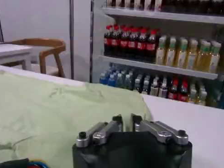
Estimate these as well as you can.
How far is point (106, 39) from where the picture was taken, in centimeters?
120 cm
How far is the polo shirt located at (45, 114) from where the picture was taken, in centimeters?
33 cm
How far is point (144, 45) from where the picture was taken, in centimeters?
111 cm
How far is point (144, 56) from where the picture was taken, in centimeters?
117 cm
